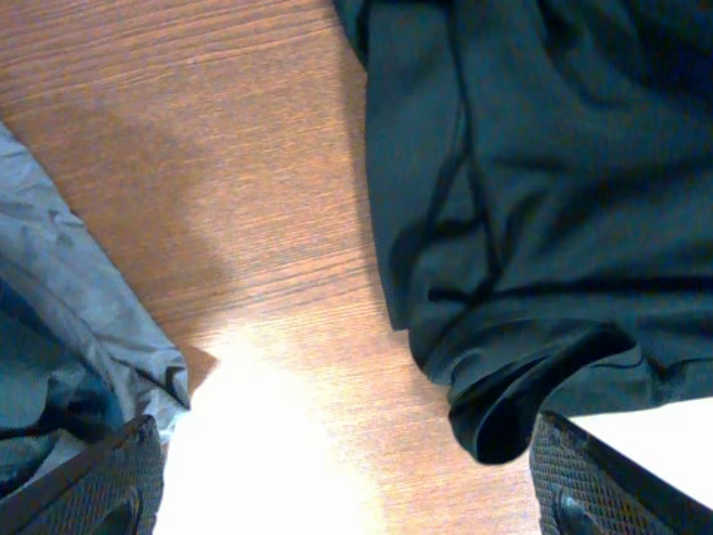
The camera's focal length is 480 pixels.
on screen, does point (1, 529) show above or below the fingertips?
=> In the image, point (1, 529) is below the fingertips.
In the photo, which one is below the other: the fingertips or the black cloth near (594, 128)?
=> In the photo, the fingertips are below the black cloth near (594, 128).
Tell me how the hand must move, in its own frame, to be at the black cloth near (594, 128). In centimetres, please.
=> It's 14.9 centimeters to the right, 2.0 centimeters up and 23.0 centimeters forward.
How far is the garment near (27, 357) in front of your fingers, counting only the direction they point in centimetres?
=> 13.5 centimeters along the approach axis.
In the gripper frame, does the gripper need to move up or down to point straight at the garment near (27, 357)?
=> In the gripper's own frame, the vertical direction toward the garment near (27, 357) is down.
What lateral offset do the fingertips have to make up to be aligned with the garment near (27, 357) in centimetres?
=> From here, 17.0 centimeters to the left.
